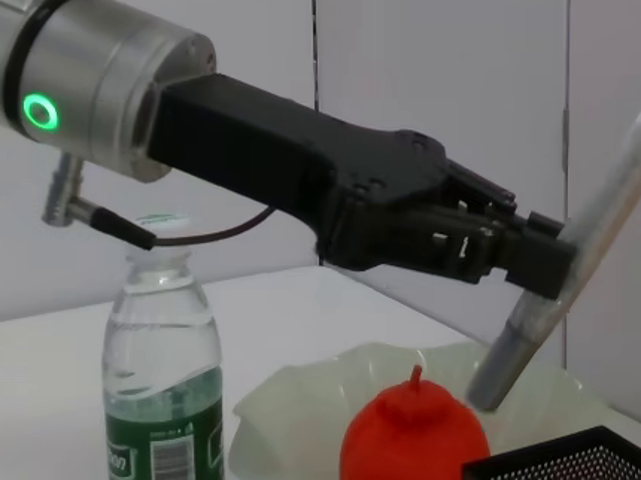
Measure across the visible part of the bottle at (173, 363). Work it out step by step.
True span ≈ 5.7 cm
Endpoints: (103, 365), (219, 363)
Apparent span = √((219 − 103)² + (365 − 363)²) = 116 px
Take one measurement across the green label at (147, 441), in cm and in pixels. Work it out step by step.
True span ≈ 5.6 cm
Endpoints: (108, 443), (221, 439)
Apparent span = √((221 − 108)² + (443 − 439)²) = 113 px
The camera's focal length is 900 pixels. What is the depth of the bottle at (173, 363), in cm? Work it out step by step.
Distance from the camera = focal length × true span / apparent span = 900 × 5.7 / 116 = 44.2 cm
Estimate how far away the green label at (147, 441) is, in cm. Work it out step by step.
Distance from the camera = focal length × true span / apparent span = 900 × 5.6 / 113 = 44.6 cm
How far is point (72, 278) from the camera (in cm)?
87.4
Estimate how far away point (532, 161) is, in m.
0.695
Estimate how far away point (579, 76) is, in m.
0.644
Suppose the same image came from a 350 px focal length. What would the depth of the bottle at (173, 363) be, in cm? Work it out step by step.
Distance from the camera = focal length × true span / apparent span = 350 × 5.7 / 116 = 17.2 cm
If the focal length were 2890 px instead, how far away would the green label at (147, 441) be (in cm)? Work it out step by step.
Distance from the camera = focal length × true span / apparent span = 2890 × 5.6 / 113 = 143.2 cm
